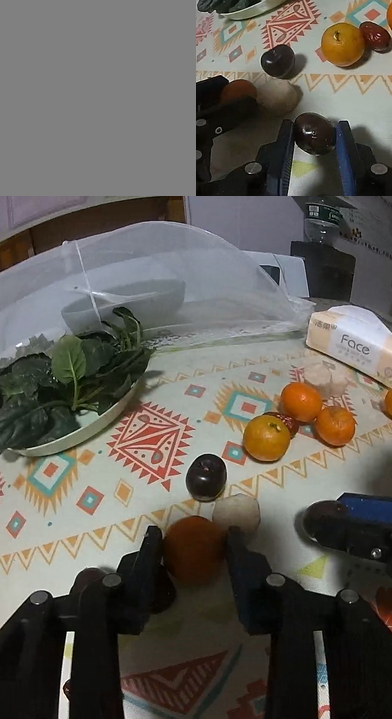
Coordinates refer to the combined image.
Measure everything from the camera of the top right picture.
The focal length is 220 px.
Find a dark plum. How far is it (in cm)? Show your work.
Position in the image: (315, 133)
Endpoints: (314, 112), (314, 155)
Apparent size = 155 - 112 = 43 px
Actual size ≈ 2.5 cm
Depth = focal length · actual size / apparent size = 220 · 2.5 / 43 = 12.8 cm
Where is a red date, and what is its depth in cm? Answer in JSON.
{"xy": [375, 36], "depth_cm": 15.9}
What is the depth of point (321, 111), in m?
0.158
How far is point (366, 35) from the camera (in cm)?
16.3
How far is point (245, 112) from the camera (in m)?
0.150
